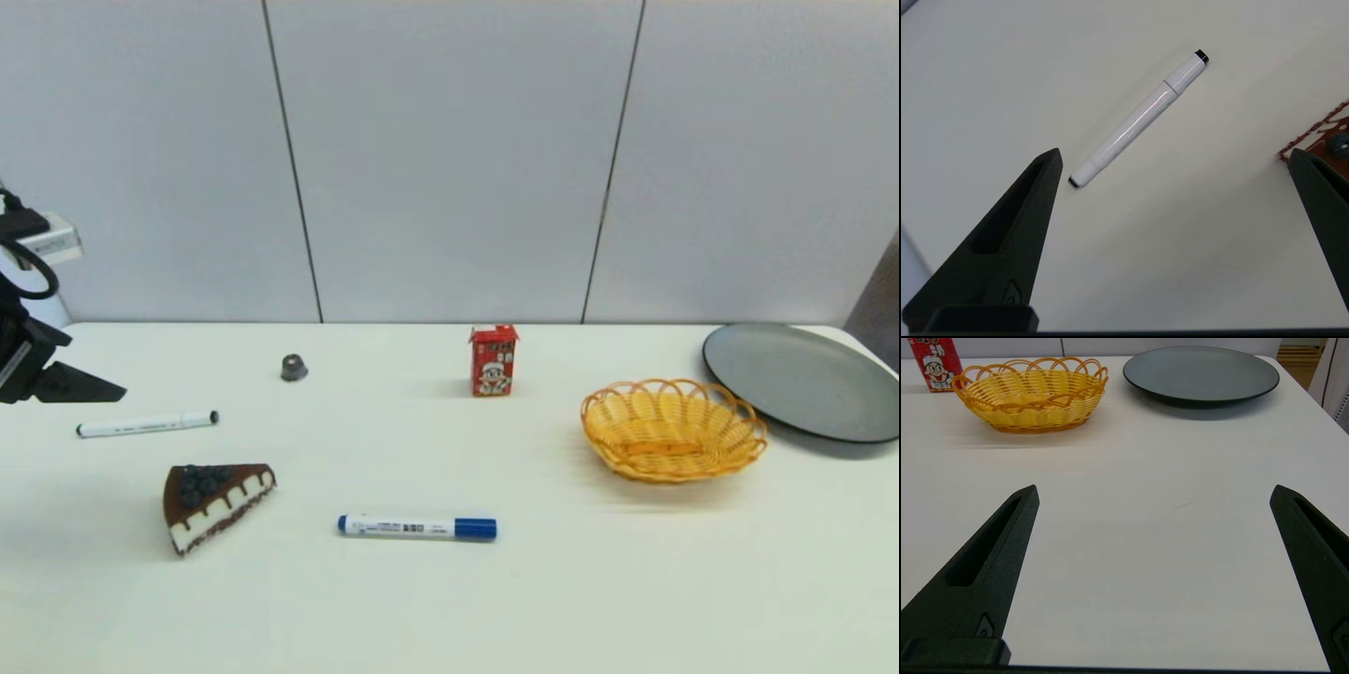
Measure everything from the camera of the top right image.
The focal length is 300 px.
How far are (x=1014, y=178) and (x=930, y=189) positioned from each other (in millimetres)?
95

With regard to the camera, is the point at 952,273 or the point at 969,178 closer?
the point at 952,273

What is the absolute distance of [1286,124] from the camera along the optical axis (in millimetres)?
228

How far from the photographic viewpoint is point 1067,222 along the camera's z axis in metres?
0.282

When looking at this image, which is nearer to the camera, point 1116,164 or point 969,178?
point 1116,164

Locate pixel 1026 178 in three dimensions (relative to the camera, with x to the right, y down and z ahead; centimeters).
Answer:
(-3.2, 0.4, 10.4)

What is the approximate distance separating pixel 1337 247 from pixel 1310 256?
173 mm

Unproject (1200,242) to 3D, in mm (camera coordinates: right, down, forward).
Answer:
(64, 63, 250)

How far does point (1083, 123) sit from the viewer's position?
0.902ft

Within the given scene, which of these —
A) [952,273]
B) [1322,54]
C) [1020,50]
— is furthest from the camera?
[1020,50]

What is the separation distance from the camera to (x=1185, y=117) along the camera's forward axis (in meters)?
0.250

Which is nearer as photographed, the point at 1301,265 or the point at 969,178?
the point at 1301,265

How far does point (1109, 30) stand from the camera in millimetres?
266

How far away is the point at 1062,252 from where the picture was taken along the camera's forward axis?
28.5cm

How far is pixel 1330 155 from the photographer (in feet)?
0.599

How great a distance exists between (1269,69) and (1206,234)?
0.144m

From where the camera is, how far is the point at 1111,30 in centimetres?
26.5

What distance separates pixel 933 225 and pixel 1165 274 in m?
0.239

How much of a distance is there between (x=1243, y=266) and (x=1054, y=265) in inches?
6.75

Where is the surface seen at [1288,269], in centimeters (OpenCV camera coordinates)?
(13.3, 8.3, 23.0)

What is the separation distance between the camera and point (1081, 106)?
0.901ft

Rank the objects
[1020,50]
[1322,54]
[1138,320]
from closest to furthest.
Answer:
[1322,54] < [1138,320] < [1020,50]

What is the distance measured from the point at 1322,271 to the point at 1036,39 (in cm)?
31.7
